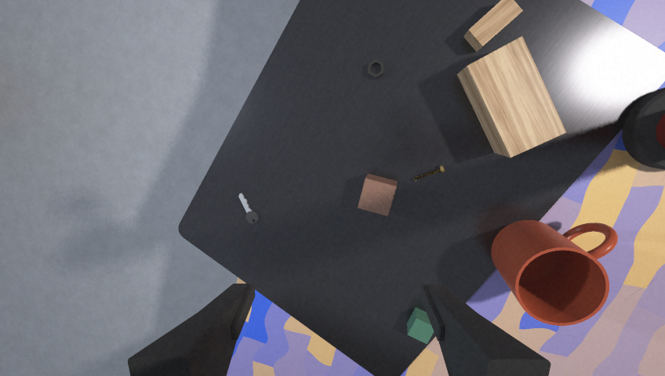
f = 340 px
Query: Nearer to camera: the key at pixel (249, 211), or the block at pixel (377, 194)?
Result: the block
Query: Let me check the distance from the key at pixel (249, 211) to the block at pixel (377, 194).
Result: 192 millimeters
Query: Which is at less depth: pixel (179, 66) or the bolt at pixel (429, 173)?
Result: the bolt at pixel (429, 173)
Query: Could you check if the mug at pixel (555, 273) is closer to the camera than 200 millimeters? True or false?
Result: false
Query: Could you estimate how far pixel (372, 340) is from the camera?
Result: 493 millimeters
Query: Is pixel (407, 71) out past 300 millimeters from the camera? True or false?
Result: true
